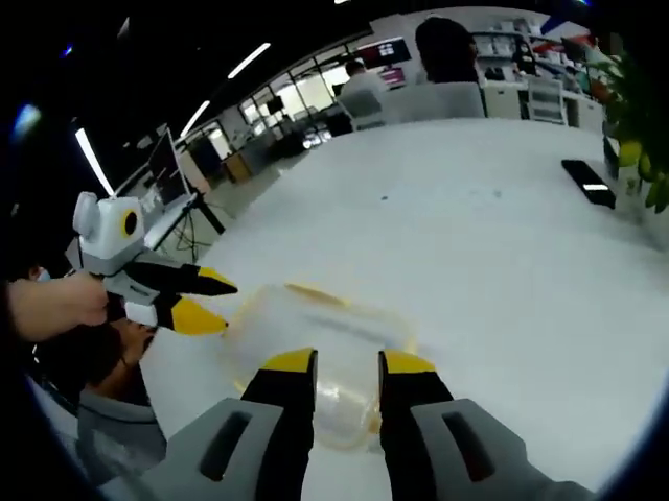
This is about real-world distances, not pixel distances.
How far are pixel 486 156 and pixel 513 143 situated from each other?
5.41 inches

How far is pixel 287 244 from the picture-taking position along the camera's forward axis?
412mm

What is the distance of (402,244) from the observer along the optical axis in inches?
11.84

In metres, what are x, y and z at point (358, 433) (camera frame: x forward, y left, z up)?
(0.150, -0.012, -0.161)

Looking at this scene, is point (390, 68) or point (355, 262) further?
point (390, 68)

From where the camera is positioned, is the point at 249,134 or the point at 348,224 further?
the point at 249,134

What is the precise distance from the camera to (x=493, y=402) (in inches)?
4.87

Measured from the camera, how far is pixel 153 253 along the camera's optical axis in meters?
0.185

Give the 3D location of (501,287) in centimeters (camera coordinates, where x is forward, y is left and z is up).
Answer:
(19.6, -17.2, -3.7)

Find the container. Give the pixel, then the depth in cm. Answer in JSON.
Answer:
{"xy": [324, 334], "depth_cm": 24.3}

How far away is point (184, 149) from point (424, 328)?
622.4 cm

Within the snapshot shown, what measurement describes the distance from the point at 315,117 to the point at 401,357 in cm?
527.1

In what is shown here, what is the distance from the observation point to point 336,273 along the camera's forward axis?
307 millimetres

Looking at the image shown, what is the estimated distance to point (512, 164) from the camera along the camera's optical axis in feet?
1.114

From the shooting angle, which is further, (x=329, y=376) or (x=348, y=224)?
(x=348, y=224)

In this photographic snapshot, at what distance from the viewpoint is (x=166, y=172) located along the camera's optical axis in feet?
1.755

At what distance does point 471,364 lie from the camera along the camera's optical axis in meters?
0.158

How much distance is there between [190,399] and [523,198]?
24.10 inches

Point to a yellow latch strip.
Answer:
(314, 294)
